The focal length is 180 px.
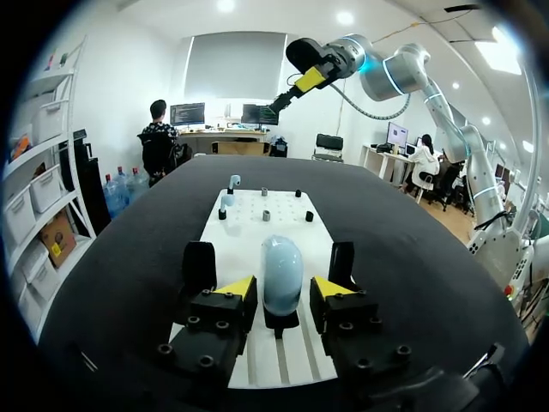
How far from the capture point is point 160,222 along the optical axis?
0.731ft

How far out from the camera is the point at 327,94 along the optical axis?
237.4 centimetres

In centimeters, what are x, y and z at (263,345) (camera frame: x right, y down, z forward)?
(-1.3, 9.3, 9.8)

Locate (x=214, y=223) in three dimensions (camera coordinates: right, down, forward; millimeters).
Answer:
(-90, 18, 225)

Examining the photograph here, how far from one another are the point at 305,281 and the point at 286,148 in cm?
251.2

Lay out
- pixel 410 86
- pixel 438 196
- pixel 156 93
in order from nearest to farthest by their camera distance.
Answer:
pixel 410 86 < pixel 156 93 < pixel 438 196

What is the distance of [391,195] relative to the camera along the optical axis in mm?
426

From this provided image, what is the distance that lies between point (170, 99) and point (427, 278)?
353.6cm

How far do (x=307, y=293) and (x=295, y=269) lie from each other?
0.221ft

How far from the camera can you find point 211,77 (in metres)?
2.150

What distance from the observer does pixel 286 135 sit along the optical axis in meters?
2.658

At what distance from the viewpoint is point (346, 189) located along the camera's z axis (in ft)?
1.362

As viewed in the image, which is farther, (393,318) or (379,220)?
(379,220)

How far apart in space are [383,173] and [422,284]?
2448mm

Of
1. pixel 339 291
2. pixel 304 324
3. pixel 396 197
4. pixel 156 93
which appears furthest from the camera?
pixel 156 93

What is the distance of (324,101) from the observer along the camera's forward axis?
2424mm

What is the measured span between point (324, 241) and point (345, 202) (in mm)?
154

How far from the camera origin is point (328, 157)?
196.2 cm

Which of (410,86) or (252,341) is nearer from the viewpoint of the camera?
(252,341)

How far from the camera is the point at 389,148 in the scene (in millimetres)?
2052

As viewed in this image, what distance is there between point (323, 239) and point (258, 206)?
117 mm

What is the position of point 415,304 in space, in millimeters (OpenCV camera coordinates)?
(141, 101, 134)

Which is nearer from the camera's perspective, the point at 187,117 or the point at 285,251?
the point at 285,251
